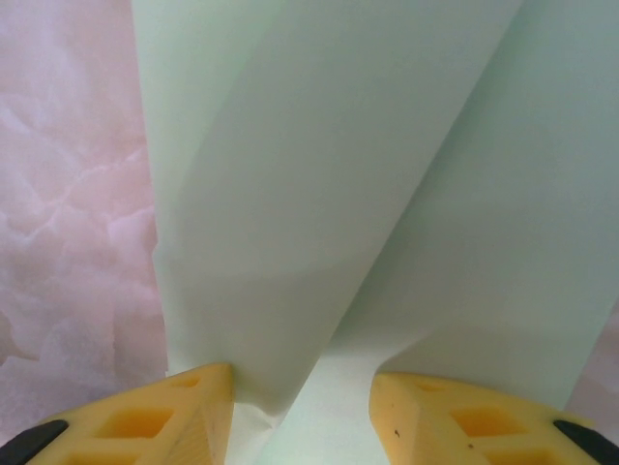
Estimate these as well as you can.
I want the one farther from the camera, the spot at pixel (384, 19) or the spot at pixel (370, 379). The spot at pixel (370, 379).
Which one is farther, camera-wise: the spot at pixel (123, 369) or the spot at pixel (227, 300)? The spot at pixel (123, 369).
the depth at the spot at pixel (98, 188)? 87 mm.
